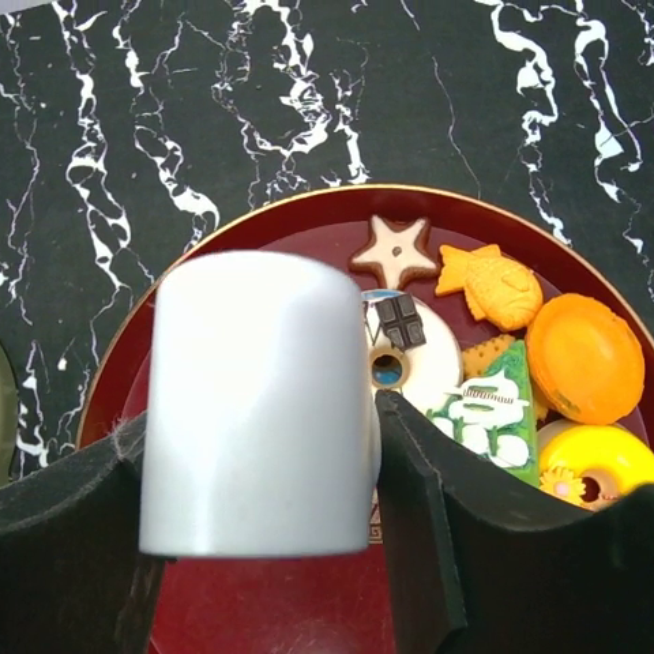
Does a rightward nudge carry the white donut at (429, 367) away from the centre or toward the centre of the image?

away from the centre

From the camera's view, is it false that the white donut at (429, 367) is to the right of the gripper?

no

From the camera's view, if a tape measure were pulled out from the gripper to reach the yellow donut at (602, 453), which way would it extend, right or left?

right

